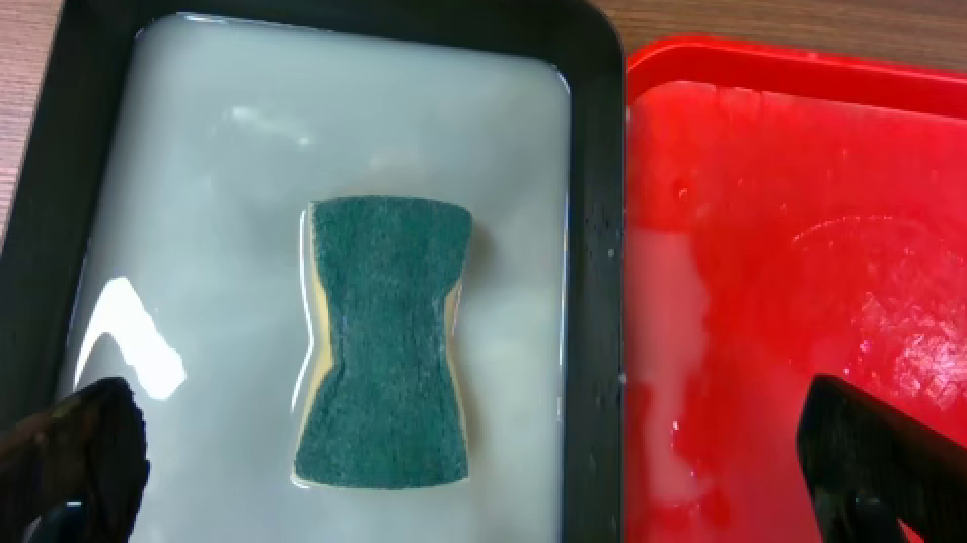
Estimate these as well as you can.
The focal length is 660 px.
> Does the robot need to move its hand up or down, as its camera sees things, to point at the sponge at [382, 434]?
Down
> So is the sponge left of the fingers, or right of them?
Left
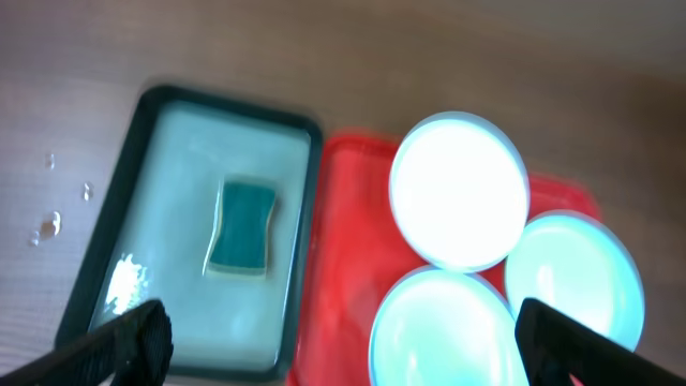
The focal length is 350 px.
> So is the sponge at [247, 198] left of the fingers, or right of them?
Left
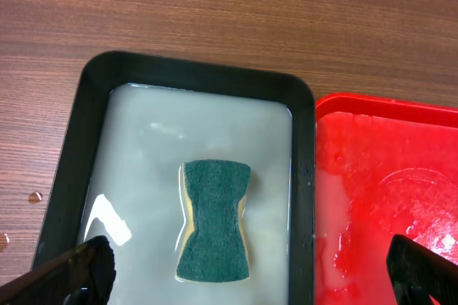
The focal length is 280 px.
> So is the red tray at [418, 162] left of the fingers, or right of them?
Right
